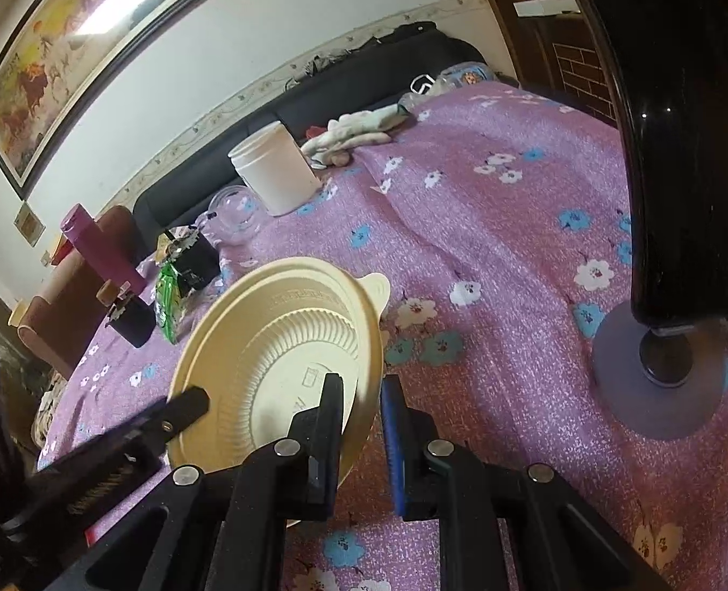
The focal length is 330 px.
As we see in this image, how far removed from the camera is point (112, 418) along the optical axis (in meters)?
0.283

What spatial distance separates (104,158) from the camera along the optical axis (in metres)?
1.363

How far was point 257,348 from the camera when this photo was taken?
0.659 ft

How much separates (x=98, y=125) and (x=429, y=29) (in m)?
1.815

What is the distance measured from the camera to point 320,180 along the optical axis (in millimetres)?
432

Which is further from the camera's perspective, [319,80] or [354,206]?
[319,80]

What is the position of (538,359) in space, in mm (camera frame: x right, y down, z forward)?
(82, 30, 137)

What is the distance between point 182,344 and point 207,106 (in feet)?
5.142

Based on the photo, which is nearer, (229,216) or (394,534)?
(394,534)

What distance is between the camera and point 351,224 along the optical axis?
30.8 centimetres

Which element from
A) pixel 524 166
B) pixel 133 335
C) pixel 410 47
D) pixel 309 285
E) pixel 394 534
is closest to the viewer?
pixel 394 534

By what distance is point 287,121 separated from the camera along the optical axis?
1.240 m

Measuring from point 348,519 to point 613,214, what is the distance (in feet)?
0.811

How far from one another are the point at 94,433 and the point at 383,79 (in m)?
1.451

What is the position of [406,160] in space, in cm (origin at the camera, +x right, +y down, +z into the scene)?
(4.6, -14.6, 33.5)

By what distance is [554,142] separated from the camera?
24.0 cm

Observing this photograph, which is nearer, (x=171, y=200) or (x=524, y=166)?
(x=524, y=166)

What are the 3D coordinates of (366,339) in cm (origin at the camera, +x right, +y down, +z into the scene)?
(0.1, 1.7, 12.7)

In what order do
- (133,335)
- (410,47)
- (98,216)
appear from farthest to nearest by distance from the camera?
(98,216) > (410,47) > (133,335)

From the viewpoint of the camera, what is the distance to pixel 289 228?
1.242 feet

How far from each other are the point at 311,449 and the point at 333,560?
0.092m

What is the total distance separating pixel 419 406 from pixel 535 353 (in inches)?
2.52

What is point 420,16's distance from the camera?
113.8cm
